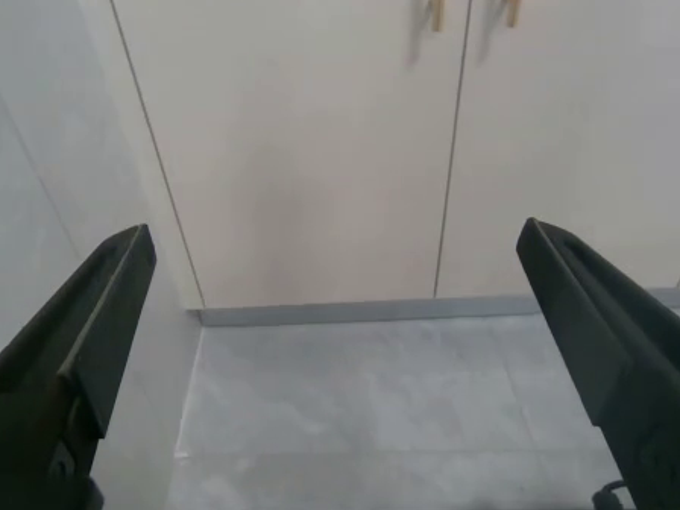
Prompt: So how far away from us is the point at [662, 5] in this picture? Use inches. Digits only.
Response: 22.8

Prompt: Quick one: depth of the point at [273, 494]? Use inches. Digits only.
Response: 27.8

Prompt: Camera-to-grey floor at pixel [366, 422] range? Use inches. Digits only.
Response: 31.2

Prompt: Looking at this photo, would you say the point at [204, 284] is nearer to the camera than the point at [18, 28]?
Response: no

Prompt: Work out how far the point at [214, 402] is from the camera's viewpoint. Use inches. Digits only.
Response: 31.8

